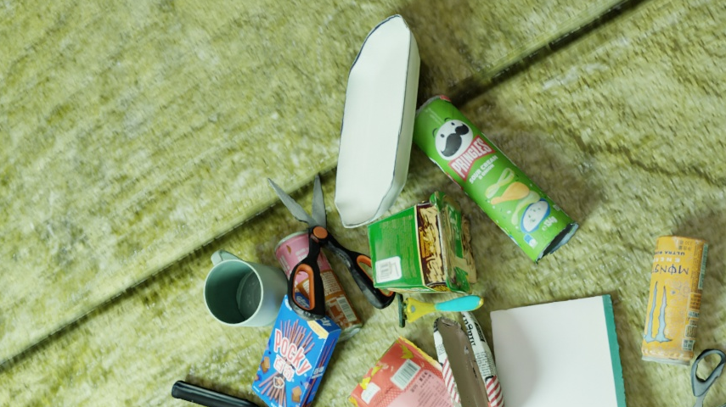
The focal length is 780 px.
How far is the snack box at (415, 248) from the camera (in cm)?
94.9
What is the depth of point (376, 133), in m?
0.951
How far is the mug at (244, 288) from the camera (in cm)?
100.8
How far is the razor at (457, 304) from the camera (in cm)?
93.5
